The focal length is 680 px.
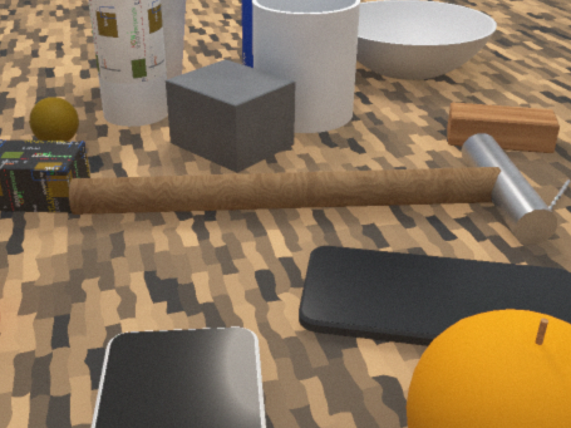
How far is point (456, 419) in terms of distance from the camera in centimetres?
24.1

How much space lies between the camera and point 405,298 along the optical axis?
14.88 inches

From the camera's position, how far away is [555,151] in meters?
0.55

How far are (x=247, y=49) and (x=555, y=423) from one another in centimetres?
51.3

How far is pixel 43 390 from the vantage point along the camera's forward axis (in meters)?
0.33

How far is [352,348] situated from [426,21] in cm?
50.8

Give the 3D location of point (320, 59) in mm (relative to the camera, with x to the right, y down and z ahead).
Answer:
(28, -125, 546)

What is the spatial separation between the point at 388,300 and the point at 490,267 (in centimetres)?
7.0

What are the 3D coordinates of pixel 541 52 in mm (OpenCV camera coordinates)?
(285, -181, 764)

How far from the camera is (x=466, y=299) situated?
37.8cm

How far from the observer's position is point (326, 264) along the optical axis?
40.4 centimetres

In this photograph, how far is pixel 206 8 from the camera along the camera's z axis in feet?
3.03

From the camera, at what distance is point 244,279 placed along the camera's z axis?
15.88 inches

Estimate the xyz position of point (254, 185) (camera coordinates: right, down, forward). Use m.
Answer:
(-0.021, -0.019, 0.454)

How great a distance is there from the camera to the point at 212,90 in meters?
0.51

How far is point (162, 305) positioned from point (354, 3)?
32.6cm
